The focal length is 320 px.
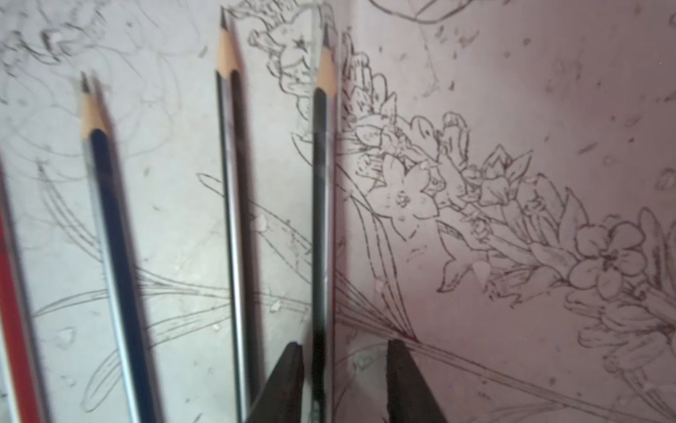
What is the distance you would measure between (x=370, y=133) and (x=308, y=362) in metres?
0.070

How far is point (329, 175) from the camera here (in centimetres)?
9.7

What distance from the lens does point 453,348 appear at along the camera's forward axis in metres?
0.101

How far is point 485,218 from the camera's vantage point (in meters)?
0.096

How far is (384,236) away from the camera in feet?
0.326

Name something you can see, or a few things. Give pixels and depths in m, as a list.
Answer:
- black pencil (235,220): 0.101 m
- red pencil (2,254): 0.109 m
- dark blue pencil (118,254): 0.105 m

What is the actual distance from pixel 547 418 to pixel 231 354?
9.8cm

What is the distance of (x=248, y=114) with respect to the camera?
0.325 ft

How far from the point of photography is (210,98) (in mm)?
100

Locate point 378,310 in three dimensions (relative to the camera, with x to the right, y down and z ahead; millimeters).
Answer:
(13, 28, 102)

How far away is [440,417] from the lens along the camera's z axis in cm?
7.1

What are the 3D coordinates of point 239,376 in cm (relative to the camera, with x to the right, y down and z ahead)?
(-3.1, 4.8, 10.6)

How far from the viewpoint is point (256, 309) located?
0.344 ft

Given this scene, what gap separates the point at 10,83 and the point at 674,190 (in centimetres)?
21.0

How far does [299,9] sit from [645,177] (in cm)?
11.3
